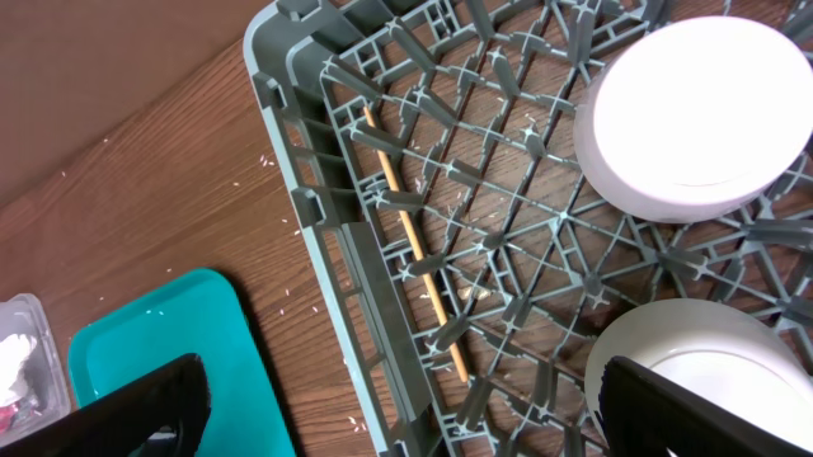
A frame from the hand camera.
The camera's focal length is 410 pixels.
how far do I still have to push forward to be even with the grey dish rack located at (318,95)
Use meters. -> 0.315 m
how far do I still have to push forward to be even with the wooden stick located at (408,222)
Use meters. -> 0.236 m
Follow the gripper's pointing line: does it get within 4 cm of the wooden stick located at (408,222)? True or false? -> false
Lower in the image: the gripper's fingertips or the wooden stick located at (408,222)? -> the gripper's fingertips
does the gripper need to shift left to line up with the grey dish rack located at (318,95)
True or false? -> true
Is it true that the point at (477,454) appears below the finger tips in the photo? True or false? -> true
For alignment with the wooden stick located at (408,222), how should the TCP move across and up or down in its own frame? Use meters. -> right: 0.003 m / down: 0.066 m
